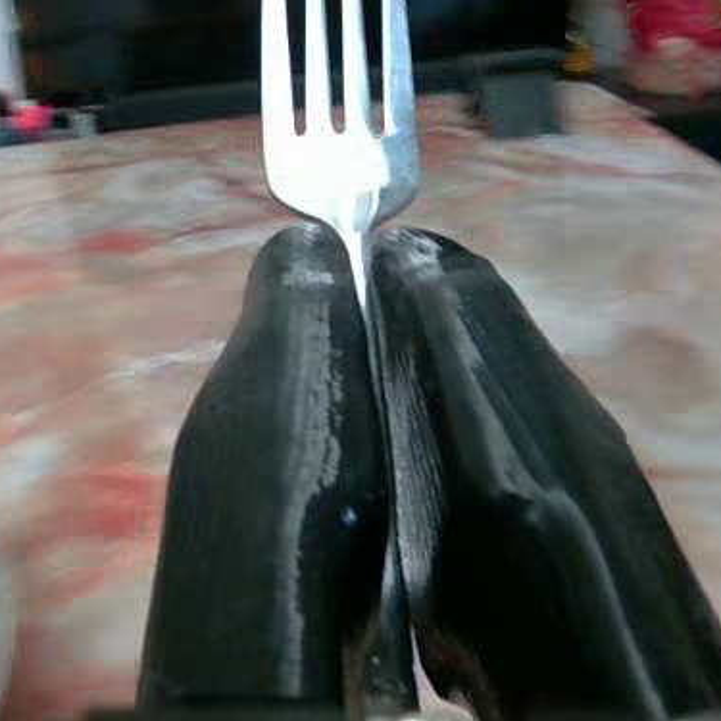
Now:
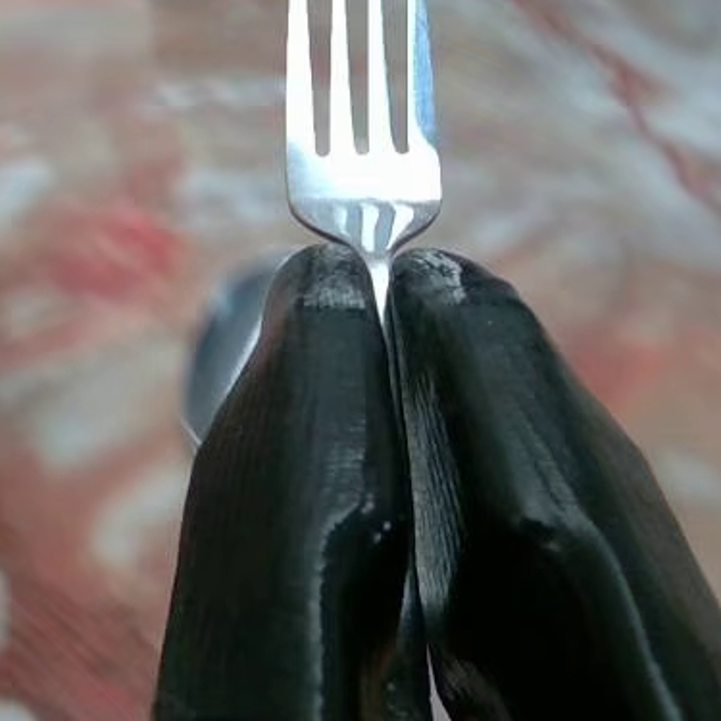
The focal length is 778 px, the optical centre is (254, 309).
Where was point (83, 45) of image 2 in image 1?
[56, 329]
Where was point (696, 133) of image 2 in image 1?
hidden
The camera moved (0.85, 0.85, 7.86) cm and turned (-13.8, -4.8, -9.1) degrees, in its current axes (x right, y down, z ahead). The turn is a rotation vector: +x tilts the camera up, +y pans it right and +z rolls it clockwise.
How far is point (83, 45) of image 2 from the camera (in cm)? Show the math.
In image 1: (56, 329)
Lens distortion: small
Without the rotation = (56, 329) rotated by (13.8, 4.8, 9.1) degrees = (134, 114)
Parallax in y = 114 − 45 = 69 px
Pixels from centre = 114 − 309 = -195 px
Depth = (focal length × move down − pixels from centre × move ahead) / parallax = (778 × 0.85 − (-195) × 7.86) / 69 = (661.3 − (-1532.7)) / 69 = 2194 / 69 = 31.8 cm
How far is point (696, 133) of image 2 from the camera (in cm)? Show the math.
In image 1: hidden, so can't triangulate
Depth ≈ 24.6 cm
